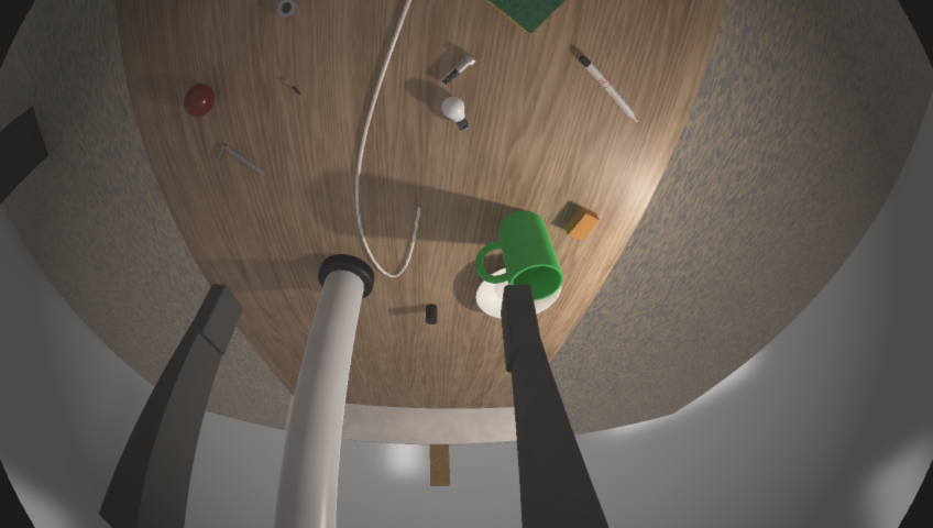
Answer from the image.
I need to center on the nut seen at [292, 11]. Shift left or right? -> Left, no doubt.
Suppose you drive the end effector forward by 13cm. Would you still come up short of the bolt seen at [459, 68]? Reply YES or NO. -> YES
Determine the axial distance between the fingertips and the bulb seen at [456, 111]. -> 24.2cm along the approach axis.
so is the bulb seen at [456, 111] left of the tool tip or what
Reply YES or NO. -> NO
How much more forward travel do the fingers need to be level with the pencil seen at [607, 87]? -> About 26.2cm, forward only.
gripper pushed 17cm where it points... still short of the hex key seen at [240, 157]? Reply YES or NO. -> YES
Do you need to move left to be aligned with the ball seen at [199, 100]? Reply YES or NO. -> YES
